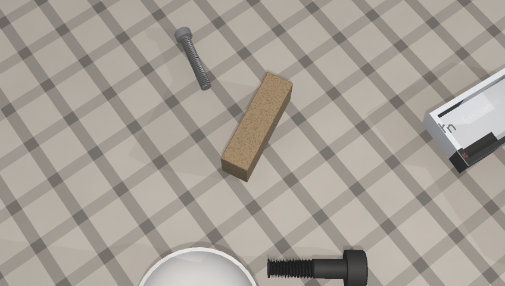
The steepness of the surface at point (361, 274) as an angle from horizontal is 25 deg.
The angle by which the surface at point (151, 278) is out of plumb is 24 deg.
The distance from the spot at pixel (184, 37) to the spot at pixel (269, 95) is 11 cm.
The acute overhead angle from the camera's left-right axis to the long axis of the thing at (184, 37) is 67 deg.
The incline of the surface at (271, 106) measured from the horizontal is 0 deg.
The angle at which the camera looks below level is 71 deg.
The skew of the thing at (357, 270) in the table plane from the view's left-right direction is 0 deg.
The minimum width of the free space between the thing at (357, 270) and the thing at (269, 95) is 7 cm.
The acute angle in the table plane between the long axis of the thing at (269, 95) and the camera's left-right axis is 63 deg.
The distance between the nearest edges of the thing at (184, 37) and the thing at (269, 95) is 4 cm.
